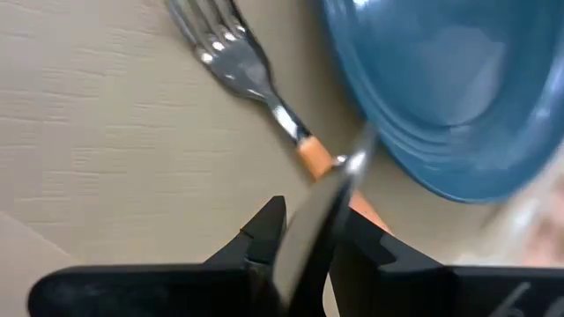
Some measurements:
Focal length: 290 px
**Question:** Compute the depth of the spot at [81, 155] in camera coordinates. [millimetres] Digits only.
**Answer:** 83

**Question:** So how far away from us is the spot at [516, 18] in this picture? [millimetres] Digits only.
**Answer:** 187

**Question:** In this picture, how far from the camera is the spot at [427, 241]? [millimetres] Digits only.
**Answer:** 188

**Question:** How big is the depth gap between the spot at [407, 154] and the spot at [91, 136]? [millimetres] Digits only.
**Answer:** 69

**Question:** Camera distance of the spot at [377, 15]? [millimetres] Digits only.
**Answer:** 141

